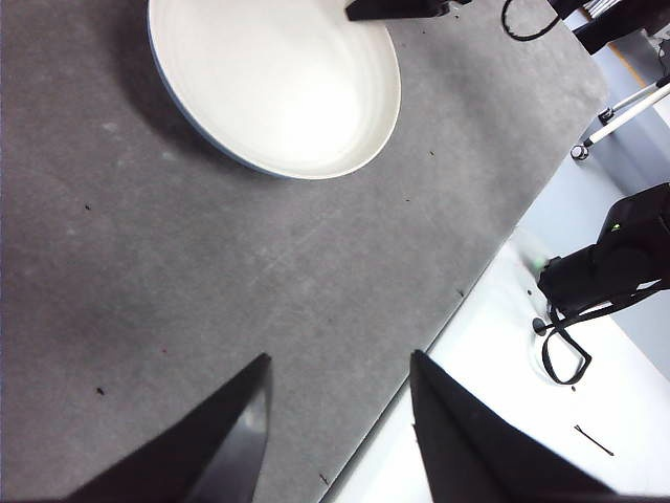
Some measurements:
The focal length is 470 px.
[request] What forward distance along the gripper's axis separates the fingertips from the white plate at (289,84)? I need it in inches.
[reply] Something like 13.5 inches.
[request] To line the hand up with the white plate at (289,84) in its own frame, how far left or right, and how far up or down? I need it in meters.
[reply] It's 0.048 meters left and 0.062 meters up.
